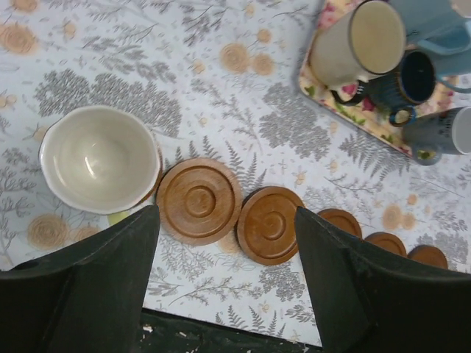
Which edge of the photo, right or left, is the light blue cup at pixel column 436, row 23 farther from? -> Left
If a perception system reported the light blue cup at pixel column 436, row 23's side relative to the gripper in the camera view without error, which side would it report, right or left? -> Right
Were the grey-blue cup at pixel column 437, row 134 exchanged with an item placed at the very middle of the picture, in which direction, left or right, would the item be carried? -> Right
